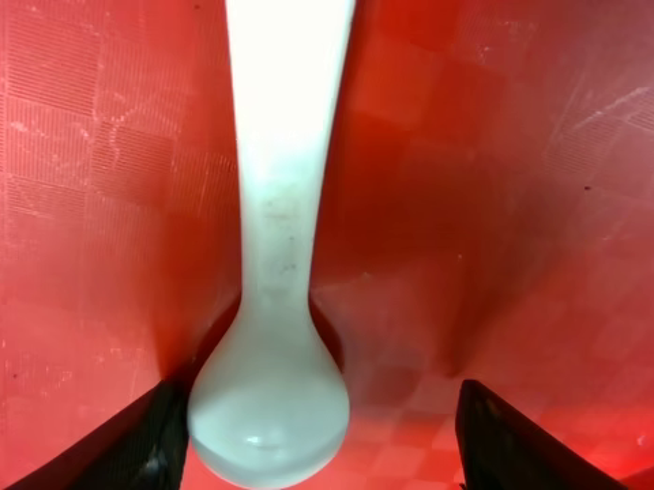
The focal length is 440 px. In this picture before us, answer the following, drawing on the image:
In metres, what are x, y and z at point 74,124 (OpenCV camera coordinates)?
(-0.040, -0.019, 0.069)

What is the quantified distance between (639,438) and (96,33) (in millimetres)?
163

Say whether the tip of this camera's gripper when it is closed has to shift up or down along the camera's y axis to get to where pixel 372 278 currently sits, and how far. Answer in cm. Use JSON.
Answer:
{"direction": "up", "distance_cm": 2.7}

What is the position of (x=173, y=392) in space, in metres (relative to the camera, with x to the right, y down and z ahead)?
(-0.030, 0.029, 0.087)

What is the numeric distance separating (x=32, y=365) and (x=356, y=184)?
75 mm

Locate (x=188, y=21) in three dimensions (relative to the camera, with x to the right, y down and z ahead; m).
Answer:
(-0.020, -0.033, 0.064)

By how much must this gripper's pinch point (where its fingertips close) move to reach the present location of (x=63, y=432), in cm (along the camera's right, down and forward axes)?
(-5.8, 0.8, 0.3)

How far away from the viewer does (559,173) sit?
0.084m

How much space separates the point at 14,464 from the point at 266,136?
99 mm

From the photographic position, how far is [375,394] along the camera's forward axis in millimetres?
104

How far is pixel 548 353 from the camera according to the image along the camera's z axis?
105 millimetres

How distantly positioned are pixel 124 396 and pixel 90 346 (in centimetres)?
1.5

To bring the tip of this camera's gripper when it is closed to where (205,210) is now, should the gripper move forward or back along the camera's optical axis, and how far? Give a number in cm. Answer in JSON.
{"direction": "back", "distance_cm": 1.7}

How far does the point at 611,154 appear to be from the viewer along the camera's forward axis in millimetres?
83

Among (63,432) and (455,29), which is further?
(63,432)

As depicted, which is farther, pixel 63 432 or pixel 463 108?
pixel 63 432

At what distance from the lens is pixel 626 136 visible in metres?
0.082

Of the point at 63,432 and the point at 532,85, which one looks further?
the point at 63,432

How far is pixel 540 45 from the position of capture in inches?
2.84

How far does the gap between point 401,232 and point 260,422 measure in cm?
4.5

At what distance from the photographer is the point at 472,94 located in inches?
2.92

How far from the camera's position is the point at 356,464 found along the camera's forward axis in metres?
0.116

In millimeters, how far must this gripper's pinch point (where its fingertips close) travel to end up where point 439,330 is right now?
31

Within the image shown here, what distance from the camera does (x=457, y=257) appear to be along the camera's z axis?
89mm
